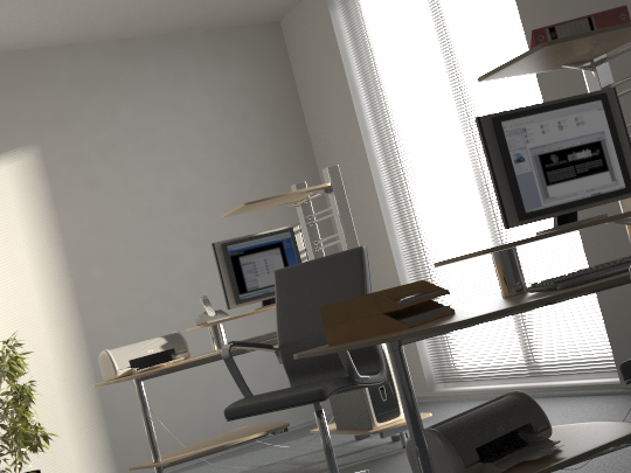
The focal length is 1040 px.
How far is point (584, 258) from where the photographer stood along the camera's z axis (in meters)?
5.57

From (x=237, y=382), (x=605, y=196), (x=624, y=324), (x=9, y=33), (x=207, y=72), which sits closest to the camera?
(x=605, y=196)

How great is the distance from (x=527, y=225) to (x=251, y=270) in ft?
5.13

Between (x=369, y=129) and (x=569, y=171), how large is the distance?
12.9 ft

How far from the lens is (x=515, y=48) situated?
5729 millimetres

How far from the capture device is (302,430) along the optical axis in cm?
737

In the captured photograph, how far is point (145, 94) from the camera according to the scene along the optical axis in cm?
743

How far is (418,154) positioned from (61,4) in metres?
2.40

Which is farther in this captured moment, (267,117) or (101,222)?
(267,117)

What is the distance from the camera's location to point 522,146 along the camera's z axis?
3305 millimetres

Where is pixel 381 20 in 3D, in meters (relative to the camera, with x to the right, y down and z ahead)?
(0.43, -1.42, 6.76)

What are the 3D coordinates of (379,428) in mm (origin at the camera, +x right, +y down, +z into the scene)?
(334, 995, 5426)

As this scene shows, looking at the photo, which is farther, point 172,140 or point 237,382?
point 172,140

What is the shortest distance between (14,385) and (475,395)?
9.12 ft

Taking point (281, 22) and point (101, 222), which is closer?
point (101, 222)

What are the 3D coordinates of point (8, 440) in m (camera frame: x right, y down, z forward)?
(-1.74, 1.16, 6.15)

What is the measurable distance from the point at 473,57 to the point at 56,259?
10.1ft

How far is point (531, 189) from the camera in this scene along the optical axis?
329 centimetres

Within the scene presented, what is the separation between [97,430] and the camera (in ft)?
22.8

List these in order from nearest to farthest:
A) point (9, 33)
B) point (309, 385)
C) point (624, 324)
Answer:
1. point (309, 385)
2. point (624, 324)
3. point (9, 33)

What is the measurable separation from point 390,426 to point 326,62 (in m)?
3.03

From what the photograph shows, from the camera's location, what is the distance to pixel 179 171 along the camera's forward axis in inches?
293

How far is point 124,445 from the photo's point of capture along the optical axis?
7.01 metres
